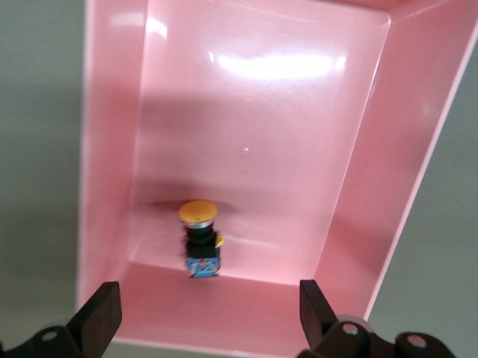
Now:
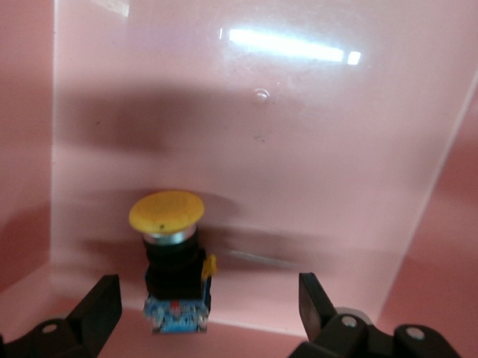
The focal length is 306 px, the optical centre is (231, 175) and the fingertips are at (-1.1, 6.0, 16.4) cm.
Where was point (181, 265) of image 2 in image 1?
[205, 240]
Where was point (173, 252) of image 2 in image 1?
[201, 233]
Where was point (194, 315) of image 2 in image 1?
[212, 266]
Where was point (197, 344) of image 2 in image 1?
[213, 283]
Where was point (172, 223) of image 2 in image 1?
[202, 218]
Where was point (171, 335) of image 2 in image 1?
[199, 278]
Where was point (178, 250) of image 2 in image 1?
[203, 232]
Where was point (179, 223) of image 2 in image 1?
[205, 217]
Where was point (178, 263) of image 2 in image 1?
[203, 239]
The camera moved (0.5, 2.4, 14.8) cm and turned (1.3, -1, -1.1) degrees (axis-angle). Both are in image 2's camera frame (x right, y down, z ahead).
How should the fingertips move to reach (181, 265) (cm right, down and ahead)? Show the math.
Same point in image 1: (205, 240)
Lens distortion: small
Without the rotation = (205, 240) rotated by (-1.3, 1, 1.1) degrees = (209, 247)
Disparity in x = 209 - 181 = 28 px
Pixels from centre = 209 - 231 = -22 px
Depth = (focal length * move right - pixels from centre * move ahead) / disparity = (306 * 0.5 - (-22) * 14.8) / 28 = (153 - (-325.6)) / 28 = 478.6 / 28 = 17.1 cm
Right of the camera = (x - centre x) * depth / focal length = (181 - 231) * 17.1 / 306 = -2.8 cm
Down from the camera = (y - centre y) * depth / focal length = (265 - 175) * 17.1 / 306 = 5.0 cm
Offset = (right, down, depth) - fingertips = (-2.8, 5.0, 17.1) - (-1.1, 6.0, 16.4) = (-1.7, -1.0, 0.7) cm
Would the fingertips close on that exact spot? maybe
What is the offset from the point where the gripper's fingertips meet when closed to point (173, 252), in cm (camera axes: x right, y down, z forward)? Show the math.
Same point in image 1: (201, 233)
Lens distortion: small
Without the rotation = (201, 233) rotated by (-1.3, 1, 1.1) degrees = (205, 240)
Disparity in x = 205 - 173 = 32 px
Pixels from centre = 205 - 231 = -26 px
Depth = (focal length * move right - pixels from centre * move ahead) / disparity = (306 * 0.5 - (-26) * 14.8) / 32 = (153 - (-384.8)) / 32 = 537.8 / 32 = 16.8 cm
Right of the camera = (x - centre x) * depth / focal length = (173 - 231) * 16.8 / 306 = -3.2 cm
Down from the camera = (y - centre y) * depth / focal length = (252 - 175) * 16.8 / 306 = 4.2 cm
Offset = (right, down, depth) - fingertips = (-3.2, 4.2, 16.8) - (-1.1, 6.0, 16.4) = (-2.1, -1.8, 0.4) cm
Would the fingertips close on that exact spot? maybe
